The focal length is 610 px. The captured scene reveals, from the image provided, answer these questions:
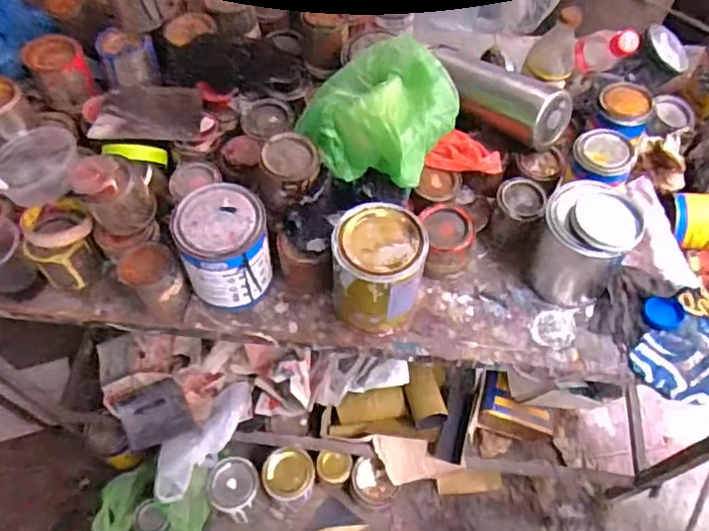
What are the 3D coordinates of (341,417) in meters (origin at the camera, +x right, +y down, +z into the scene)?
(-0.027, 0.311, 1.246)

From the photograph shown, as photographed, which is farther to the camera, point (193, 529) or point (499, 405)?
point (499, 405)

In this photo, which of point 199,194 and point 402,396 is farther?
point 402,396

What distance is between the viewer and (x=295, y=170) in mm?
726

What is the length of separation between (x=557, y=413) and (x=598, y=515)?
0.227 meters

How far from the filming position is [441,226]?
76.9 cm

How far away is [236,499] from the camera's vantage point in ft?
4.039

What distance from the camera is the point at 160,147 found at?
80.9 centimetres

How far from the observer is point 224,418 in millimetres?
1207

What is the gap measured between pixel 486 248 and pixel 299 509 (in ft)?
2.691

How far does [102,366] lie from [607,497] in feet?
3.736

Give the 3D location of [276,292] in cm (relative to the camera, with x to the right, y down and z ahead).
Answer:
(-10.1, 3.5, 79.2)

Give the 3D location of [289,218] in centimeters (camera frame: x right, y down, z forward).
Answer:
(-8.0, -5.8, 74.8)

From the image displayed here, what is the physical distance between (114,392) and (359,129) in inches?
32.49

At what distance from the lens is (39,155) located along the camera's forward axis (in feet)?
2.646

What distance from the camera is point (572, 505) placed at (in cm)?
134.0

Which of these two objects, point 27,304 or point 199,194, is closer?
point 199,194

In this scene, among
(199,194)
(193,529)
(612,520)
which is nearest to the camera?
(199,194)

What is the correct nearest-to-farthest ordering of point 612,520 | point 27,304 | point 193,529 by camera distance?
point 27,304 < point 193,529 < point 612,520

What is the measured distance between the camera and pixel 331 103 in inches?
29.02

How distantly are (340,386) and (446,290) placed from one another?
1.704 ft

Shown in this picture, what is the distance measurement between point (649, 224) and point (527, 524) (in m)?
0.826

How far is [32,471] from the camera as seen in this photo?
139.3 cm
